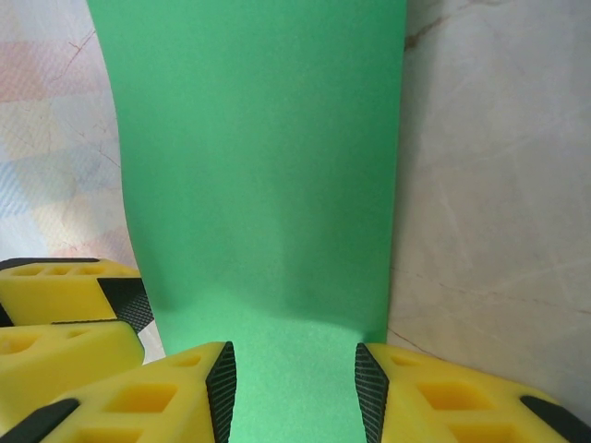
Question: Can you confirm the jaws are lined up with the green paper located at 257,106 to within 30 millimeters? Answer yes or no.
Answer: no

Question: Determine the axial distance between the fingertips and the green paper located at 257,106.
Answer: 1.8 centimeters

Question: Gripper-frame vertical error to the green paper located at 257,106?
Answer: up by 6.0 centimeters

